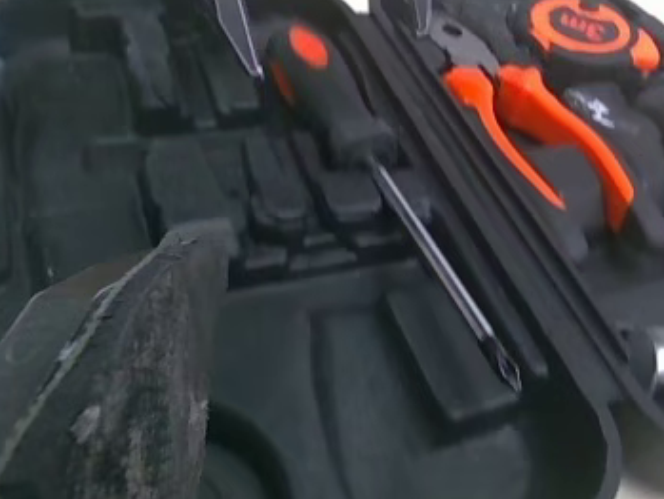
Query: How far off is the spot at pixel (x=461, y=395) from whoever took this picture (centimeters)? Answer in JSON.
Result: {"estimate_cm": 19.9}
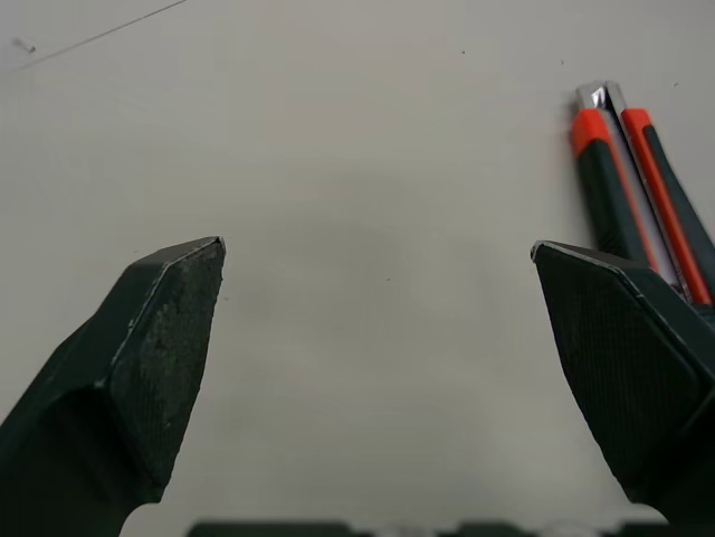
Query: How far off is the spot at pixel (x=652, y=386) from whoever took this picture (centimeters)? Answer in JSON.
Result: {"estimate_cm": 6.2}
